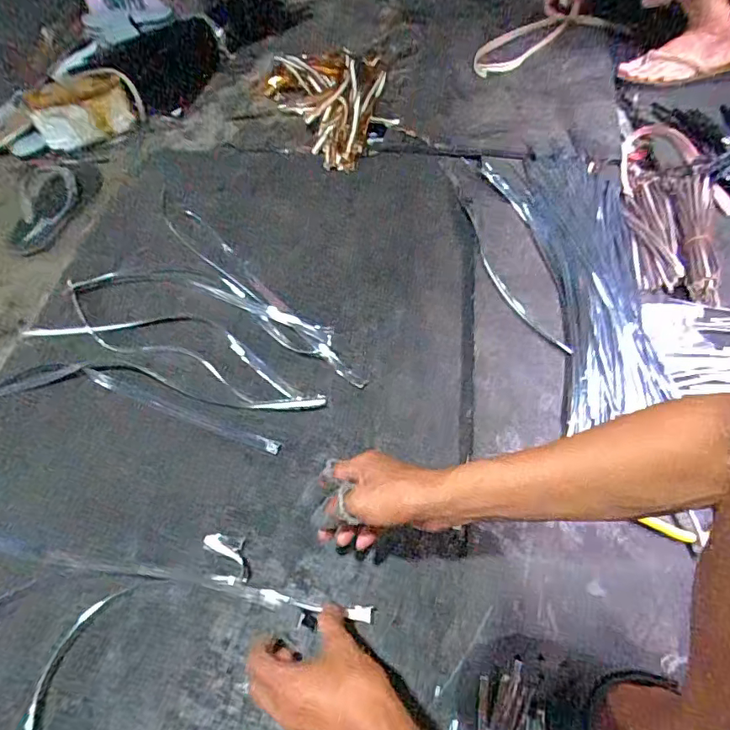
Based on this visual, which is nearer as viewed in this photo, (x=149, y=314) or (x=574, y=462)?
(x=574, y=462)

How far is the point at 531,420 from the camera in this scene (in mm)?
664

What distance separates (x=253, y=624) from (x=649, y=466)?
41.3 centimetres

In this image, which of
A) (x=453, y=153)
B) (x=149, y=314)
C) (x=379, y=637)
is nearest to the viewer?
(x=379, y=637)

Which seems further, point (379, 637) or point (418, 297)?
point (418, 297)

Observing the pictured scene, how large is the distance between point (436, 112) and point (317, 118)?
0.35 metres

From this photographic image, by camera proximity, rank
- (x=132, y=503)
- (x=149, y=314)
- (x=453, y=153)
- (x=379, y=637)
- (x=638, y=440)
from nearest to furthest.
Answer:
(x=638, y=440) → (x=379, y=637) → (x=132, y=503) → (x=149, y=314) → (x=453, y=153)

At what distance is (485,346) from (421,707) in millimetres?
434

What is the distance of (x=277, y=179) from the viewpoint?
3.023 ft

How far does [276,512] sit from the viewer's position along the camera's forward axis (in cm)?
60.5

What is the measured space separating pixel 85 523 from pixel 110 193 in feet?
2.18

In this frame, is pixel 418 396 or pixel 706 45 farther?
pixel 706 45

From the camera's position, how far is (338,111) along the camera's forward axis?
995mm

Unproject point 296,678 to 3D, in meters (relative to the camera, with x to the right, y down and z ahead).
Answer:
(-0.055, 0.250, 0.407)

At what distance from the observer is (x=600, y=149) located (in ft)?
2.97

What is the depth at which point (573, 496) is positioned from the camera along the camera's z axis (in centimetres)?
40.0

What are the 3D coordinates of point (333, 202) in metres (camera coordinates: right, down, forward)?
(-0.056, -0.290, 0.910)

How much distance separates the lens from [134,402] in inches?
27.15

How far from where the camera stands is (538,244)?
0.81 m

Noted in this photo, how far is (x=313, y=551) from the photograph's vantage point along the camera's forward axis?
1.889ft

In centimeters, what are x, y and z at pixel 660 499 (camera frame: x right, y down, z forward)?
(22.0, 10.0, 38.0)

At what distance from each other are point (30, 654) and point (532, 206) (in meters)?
0.90

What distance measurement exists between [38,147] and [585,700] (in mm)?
1339
